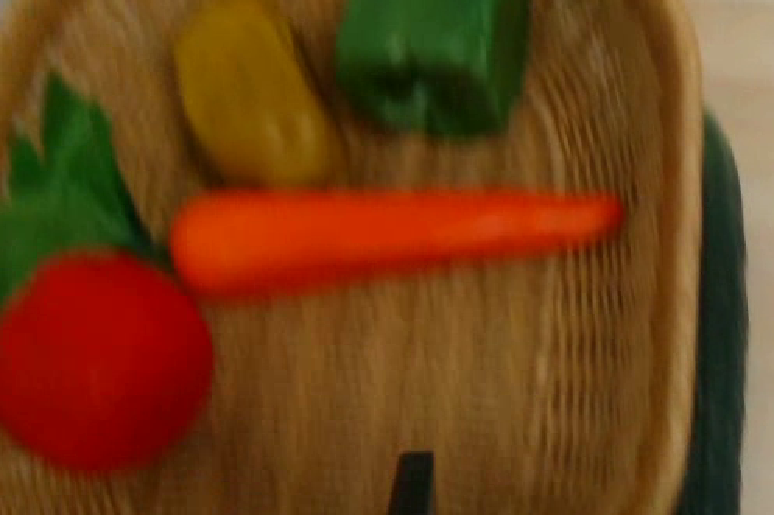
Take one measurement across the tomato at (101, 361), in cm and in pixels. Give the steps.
Actual size ≈ 8.1 cm
Edge pixels: (39, 456), (162, 271)
Apparent size = √((162 - 39)² + (456 - 271)²) = 222 px
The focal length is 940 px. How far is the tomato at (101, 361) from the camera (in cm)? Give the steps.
Distance from the camera = focal length × actual size / apparent size = 940 × 8.1 / 222 = 34.3 cm
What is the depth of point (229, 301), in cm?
37.9
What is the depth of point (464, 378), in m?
0.37
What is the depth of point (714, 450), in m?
0.35
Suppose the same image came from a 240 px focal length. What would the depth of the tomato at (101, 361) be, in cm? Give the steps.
Distance from the camera = focal length × actual size / apparent size = 240 × 8.1 / 222 = 8.8 cm
